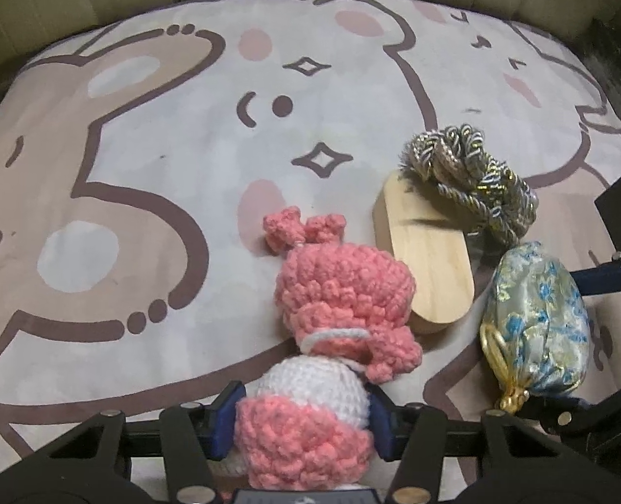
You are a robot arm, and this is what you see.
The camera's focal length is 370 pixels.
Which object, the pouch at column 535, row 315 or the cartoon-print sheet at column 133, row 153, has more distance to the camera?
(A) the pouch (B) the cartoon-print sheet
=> (B)
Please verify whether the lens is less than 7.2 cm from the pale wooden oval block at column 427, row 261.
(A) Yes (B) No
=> (B)
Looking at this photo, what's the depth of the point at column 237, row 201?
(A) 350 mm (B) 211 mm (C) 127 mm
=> (B)
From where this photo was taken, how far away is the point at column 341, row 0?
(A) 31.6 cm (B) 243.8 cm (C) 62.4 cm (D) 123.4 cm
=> (A)
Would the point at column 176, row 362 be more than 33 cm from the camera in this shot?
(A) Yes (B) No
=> (B)
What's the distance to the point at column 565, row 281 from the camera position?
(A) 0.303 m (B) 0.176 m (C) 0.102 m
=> (B)
